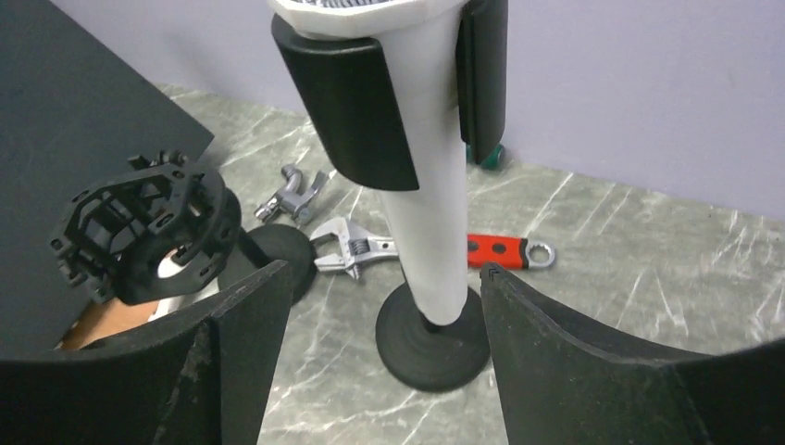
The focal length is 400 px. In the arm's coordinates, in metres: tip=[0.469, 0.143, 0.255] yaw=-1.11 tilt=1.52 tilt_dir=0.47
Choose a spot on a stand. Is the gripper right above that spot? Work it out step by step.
Stand: at (377, 65)
Spot straight below the gripper: (384, 271)
Gap right in the picture ≈ 0.013 m
Gap up in the picture ≈ -0.001 m
Picture right, in the arm's axes = (cos(yaw), sin(yaw)) = (cos(-1.11), sin(-1.11)) = (0.445, -0.896)
Picture up, in the arm's axes = (-sin(yaw), cos(yaw)) = (0.896, 0.445)
Move = gap right × picture right + gap up × picture up = 0.013 × (0.445, -0.896) + (-0.001) × (0.896, 0.445) = (0.005, -0.012) m
Goal = tip + move = (0.469, 0.143) + (0.005, -0.012) = (0.474, 0.131) m
Length of the move = √(0.005² + (-0.012)²) = 0.013 m
Lined up (within 0.02 m)? 0.013 < 0.02, so yes
